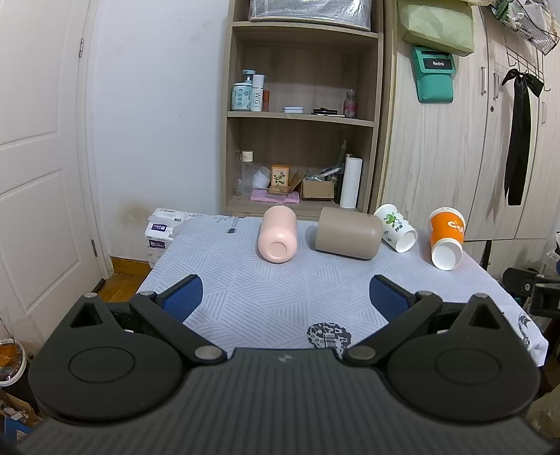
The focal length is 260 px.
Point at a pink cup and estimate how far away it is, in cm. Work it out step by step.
Pixel: (278, 235)
Opposite edges: (259, 234), (297, 234)
Span in the image = 297 − 259 = 38 px
Physical span ≈ 5.7 cm
Depth = focal length × physical span / span in the image = 260 × 5.7 / 38 = 39.0 cm
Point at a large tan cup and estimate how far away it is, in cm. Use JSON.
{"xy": [347, 233], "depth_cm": 40.3}
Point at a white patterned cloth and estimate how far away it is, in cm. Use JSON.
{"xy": [265, 290], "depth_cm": 32.9}
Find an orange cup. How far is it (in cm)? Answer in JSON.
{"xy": [446, 238], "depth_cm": 39.2}
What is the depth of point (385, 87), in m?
0.690
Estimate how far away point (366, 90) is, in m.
0.801
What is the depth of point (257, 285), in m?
0.338
